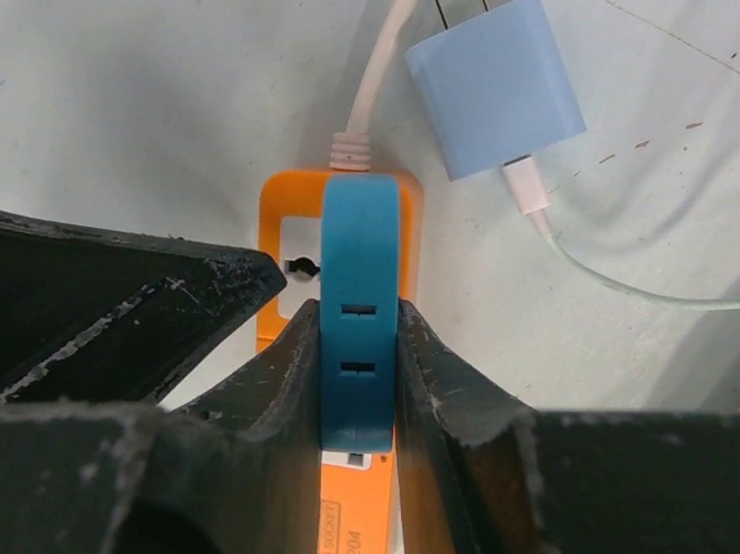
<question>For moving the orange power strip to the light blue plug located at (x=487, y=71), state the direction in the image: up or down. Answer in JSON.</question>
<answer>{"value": "up"}</answer>
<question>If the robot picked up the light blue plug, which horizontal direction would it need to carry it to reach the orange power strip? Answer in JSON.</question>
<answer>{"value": "left"}</answer>
